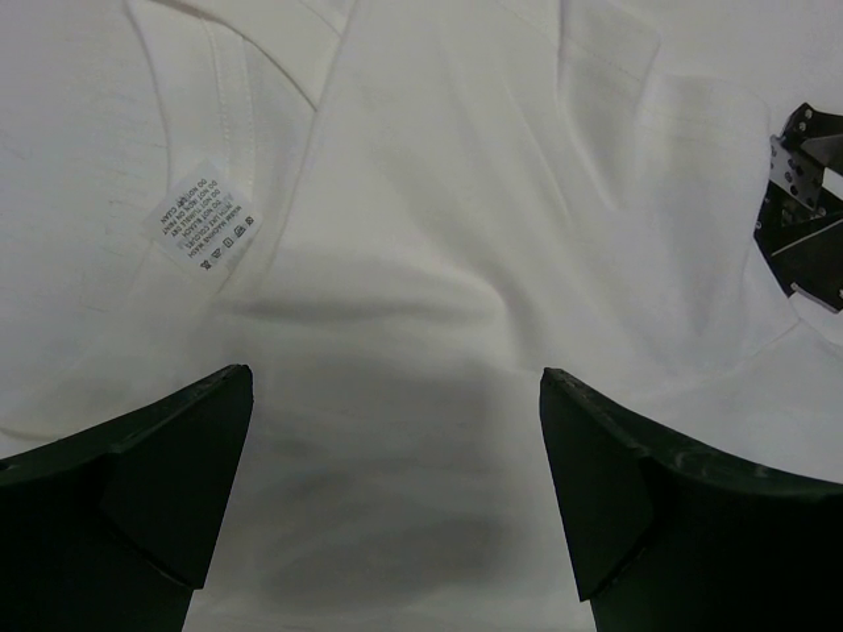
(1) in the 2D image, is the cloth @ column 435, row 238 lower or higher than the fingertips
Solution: Higher
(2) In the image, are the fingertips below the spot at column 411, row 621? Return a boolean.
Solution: False
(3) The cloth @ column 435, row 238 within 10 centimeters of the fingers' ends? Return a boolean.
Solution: True
